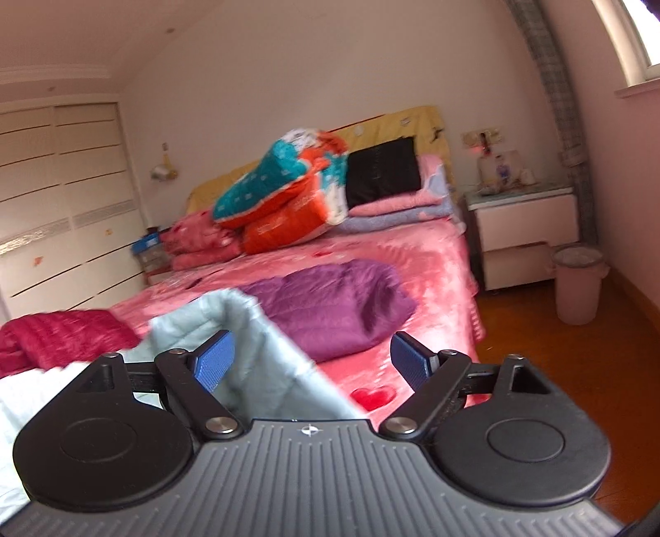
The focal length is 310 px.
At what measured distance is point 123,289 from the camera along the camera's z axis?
245.0 centimetres

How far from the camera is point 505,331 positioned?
3.430 feet

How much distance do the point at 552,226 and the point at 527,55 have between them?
1003mm

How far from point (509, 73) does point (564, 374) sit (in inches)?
59.10

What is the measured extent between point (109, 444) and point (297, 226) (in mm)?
1330

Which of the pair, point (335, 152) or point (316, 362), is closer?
point (316, 362)

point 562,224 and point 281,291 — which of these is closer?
point 281,291

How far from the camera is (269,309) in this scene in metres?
0.522

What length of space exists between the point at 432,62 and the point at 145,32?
7.508 ft

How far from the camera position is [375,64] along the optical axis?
149.5 centimetres

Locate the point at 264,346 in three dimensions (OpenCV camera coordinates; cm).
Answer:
(-3.8, 6.0, 21.7)

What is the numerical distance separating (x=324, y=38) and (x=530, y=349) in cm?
198.1

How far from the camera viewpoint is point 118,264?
2.438m

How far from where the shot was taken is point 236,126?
2.014 m

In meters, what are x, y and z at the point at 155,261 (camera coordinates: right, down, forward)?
(-1.422, -0.024, 2.461)

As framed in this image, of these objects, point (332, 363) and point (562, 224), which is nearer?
point (332, 363)

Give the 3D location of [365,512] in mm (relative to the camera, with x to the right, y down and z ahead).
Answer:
(8, 39, 36)

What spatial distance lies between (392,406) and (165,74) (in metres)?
2.975

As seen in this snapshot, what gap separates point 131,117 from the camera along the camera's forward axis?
8.065 feet

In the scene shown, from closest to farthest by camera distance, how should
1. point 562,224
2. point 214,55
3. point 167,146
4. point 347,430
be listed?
point 347,430 < point 562,224 < point 214,55 < point 167,146

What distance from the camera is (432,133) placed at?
1.427 m

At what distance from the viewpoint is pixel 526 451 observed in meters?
0.041

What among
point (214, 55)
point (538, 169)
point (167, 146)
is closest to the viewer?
point (538, 169)
